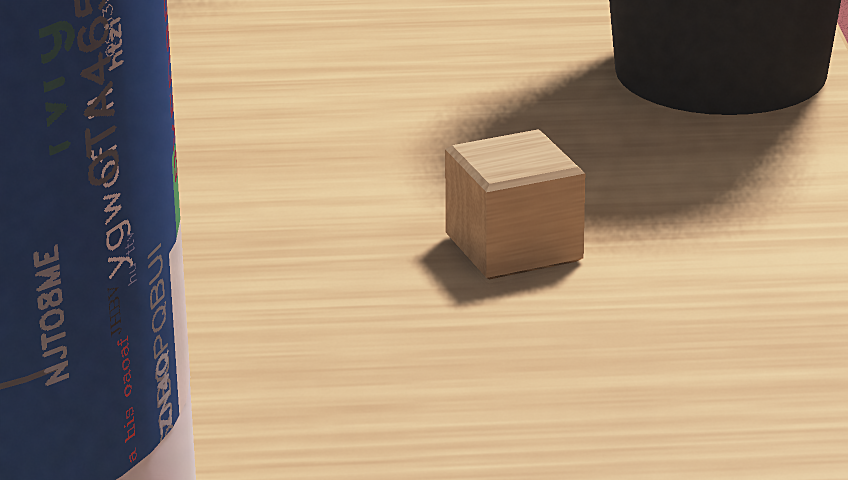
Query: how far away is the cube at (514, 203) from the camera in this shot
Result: 51.8 centimeters
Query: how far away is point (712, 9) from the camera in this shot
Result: 57.9 centimeters
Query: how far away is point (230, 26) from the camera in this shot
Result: 64.4 centimeters
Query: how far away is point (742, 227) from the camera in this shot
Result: 54.4 centimeters
